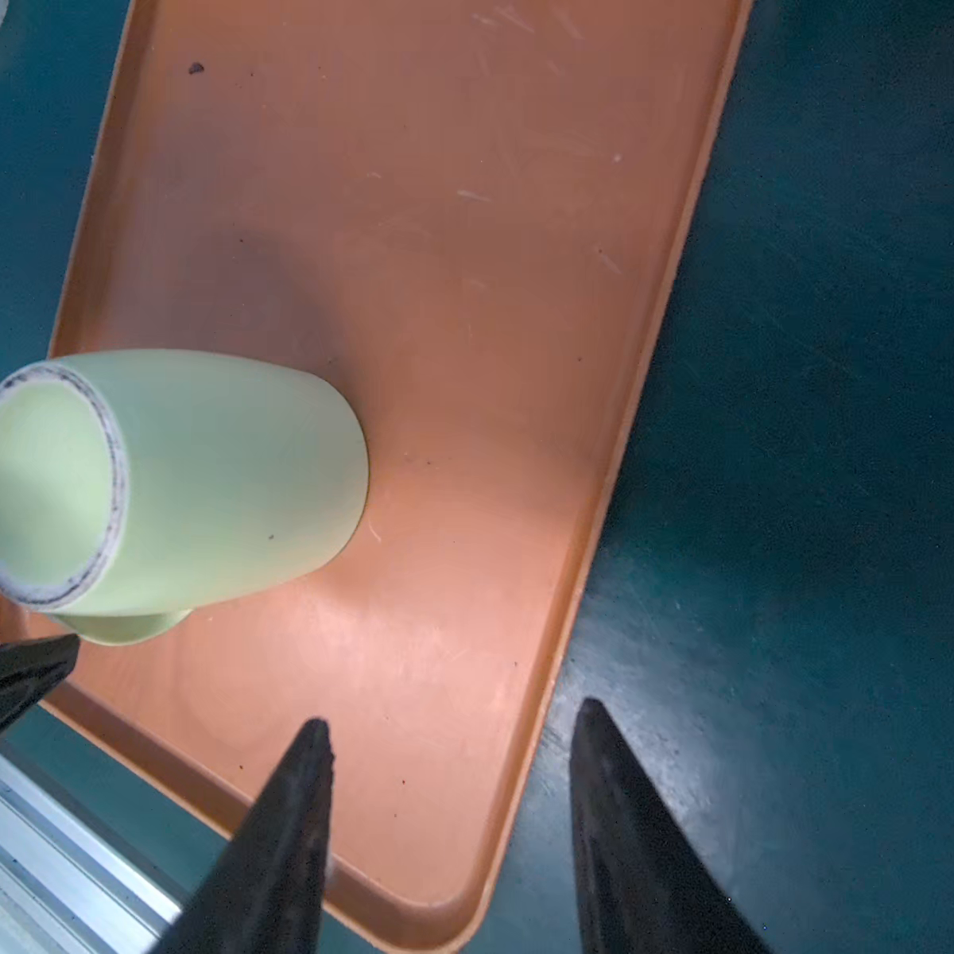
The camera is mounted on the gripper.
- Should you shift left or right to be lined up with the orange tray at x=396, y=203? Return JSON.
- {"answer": "left"}
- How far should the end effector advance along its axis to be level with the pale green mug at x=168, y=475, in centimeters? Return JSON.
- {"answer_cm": 5.7}
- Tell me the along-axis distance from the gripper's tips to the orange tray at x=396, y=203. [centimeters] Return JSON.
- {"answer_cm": 17.2}
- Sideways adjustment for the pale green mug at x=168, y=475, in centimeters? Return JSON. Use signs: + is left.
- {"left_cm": 6.7}
